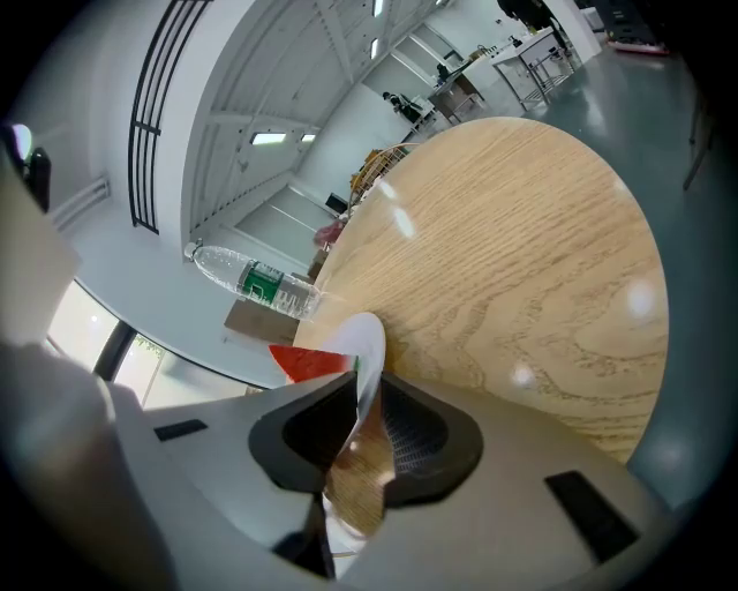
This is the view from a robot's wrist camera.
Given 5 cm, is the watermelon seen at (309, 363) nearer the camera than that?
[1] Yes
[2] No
2

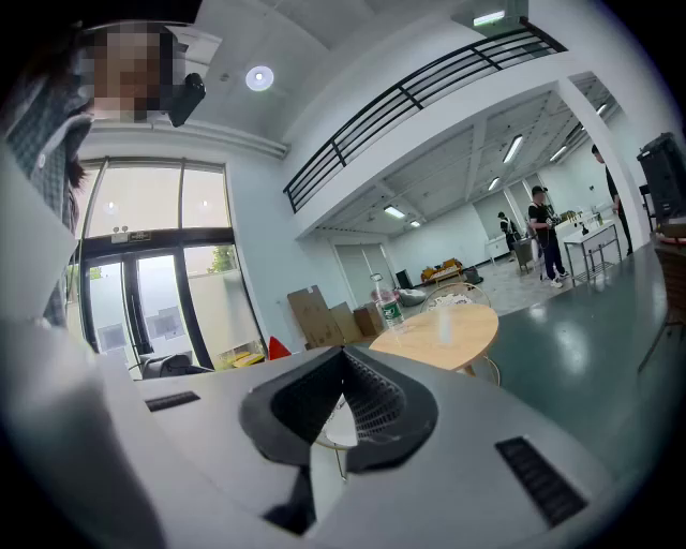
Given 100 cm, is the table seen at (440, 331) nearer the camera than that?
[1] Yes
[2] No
1

